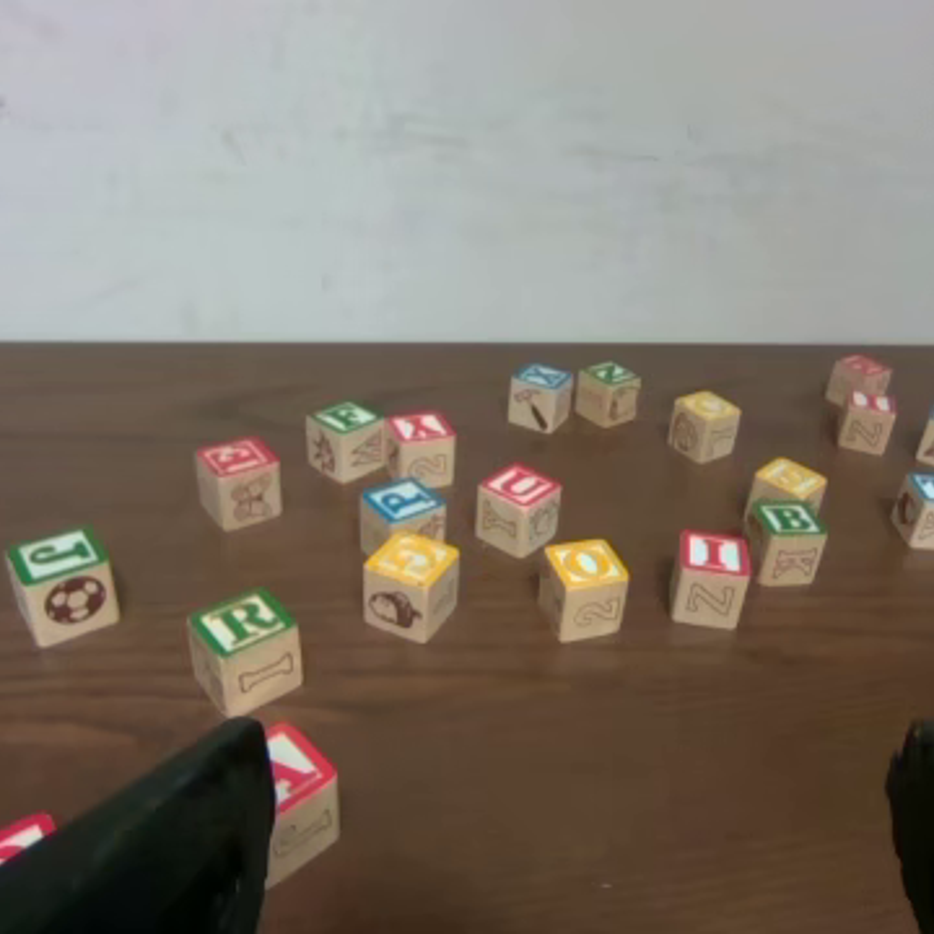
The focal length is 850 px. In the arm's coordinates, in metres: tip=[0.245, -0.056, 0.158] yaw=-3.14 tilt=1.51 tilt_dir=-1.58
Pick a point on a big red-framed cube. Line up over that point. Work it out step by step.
Big red-framed cube: pixel (514, 522)
Where the gripper would land: below the picture
Offset right in the picture ≈ -0.011 m
Offset up in the picture ≈ 0.268 m
Picture right, in the arm's axes = (cos(yaw), sin(yaw)) = (cos(-3.14), sin(-3.14)) = (-1.000, -0.002)
Picture up, in the arm's axes = (-sin(yaw), cos(yaw)) = (0.002, -1.000)
Move = offset right * picture right + offset up * picture up = -0.011 * (-1.000, -0.002) + 0.268 * (0.002, -1.000) = (0.012, -0.268) m
New position = tip + move = (0.245, -0.056) + (0.012, -0.268) = (0.257, -0.324) m
Distance to move = sqrt(0.012^2 + (-0.268)^2) = 0.268 m
Lined up before the move (within 0.02 m)? 0.268 >= 0.02, so no
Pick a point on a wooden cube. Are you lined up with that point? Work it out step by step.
Wooden cube: pixel (60, 572)
Where the gripper would land: below the picture
Offset right in the picture ≈ -0.179 m
Offset up in the picture ≈ 0.189 m
Picture right, in the arm's axes = (cos(yaw), sin(yaw)) = (cos(-3.14), sin(-3.14)) = (-1.000, -0.002)
Picture up, in the arm's axes = (-sin(yaw), cos(yaw)) = (0.002, -1.000)
Move = offset right * picture right + offset up * picture up = -0.179 * (-1.000, -0.002) + 0.189 * (0.002, -1.000) = (0.179, -0.189) m
New position = tip + move = (0.245, -0.056) + (0.179, -0.189) = (0.424, -0.245) m
Distance to move = sqrt(0.179^2 + (-0.189)^2) = 0.260 m
Lined up (within 0.02 m)? 0.260 >= 0.02, so no
